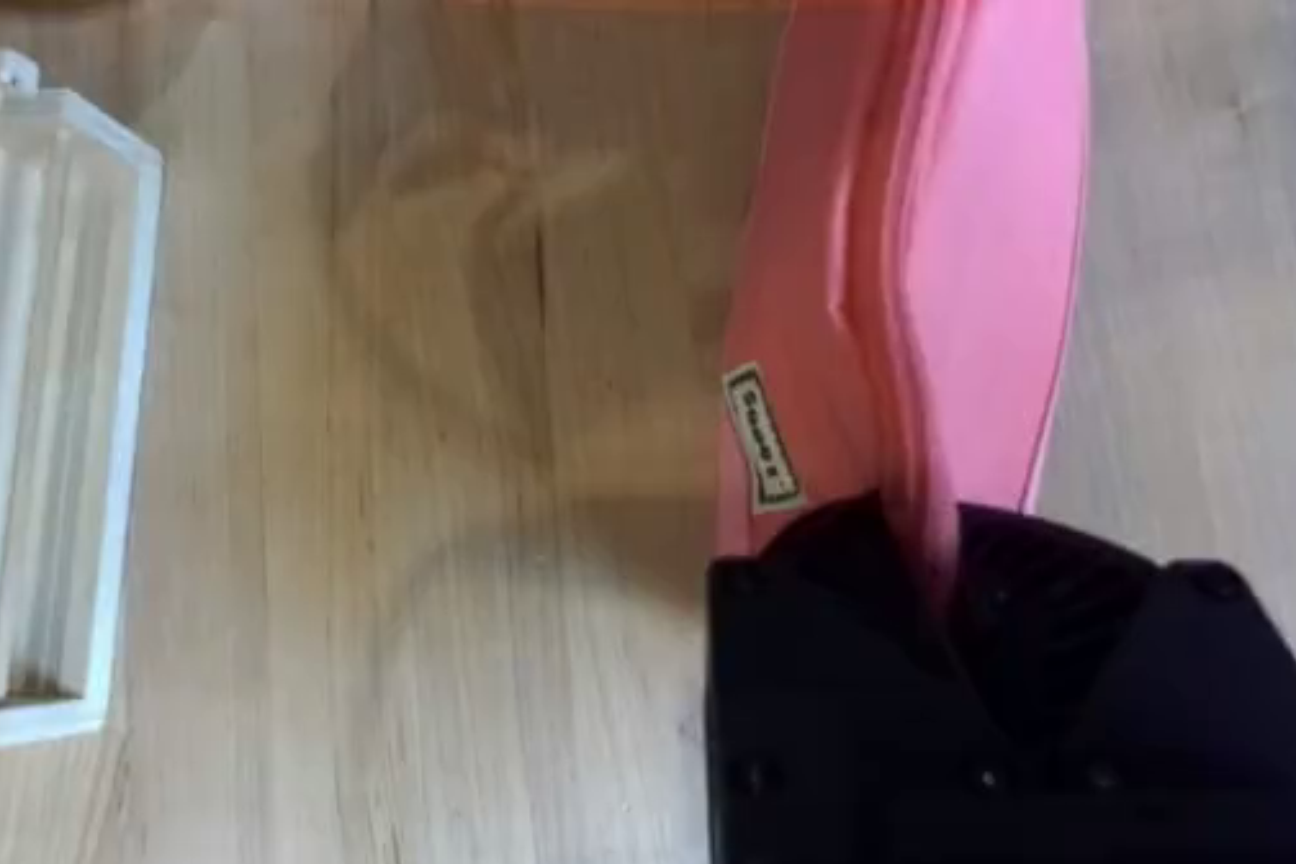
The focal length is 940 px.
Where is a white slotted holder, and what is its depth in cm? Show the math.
Pixel: (1, 412)
Edge pixels: (17, 744), (18, 55)
Span in the image = √((18 − 17)² + (744 − 55)²) = 689 px
True span ≈ 18.6 cm
Depth = focal length × true span ÷ span in the image = 940 × 18.6 ÷ 689 = 25.4 cm
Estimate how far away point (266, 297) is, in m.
0.298
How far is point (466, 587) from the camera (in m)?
0.278
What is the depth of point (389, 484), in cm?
28.5
